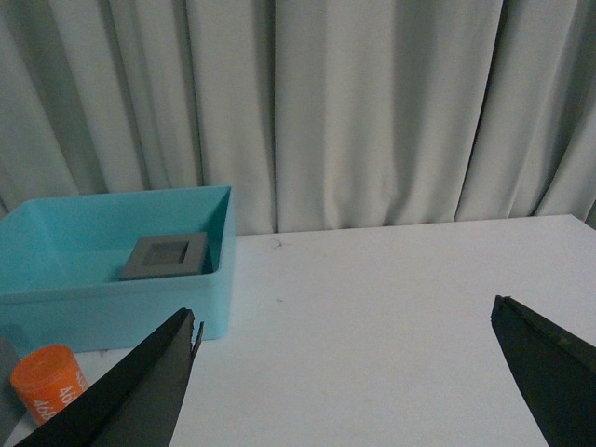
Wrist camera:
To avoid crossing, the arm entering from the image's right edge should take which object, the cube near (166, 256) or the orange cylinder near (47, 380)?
the cube

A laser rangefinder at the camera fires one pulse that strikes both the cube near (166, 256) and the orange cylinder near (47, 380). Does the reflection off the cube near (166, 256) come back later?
yes

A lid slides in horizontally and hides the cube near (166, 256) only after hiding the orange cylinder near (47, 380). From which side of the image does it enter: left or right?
left

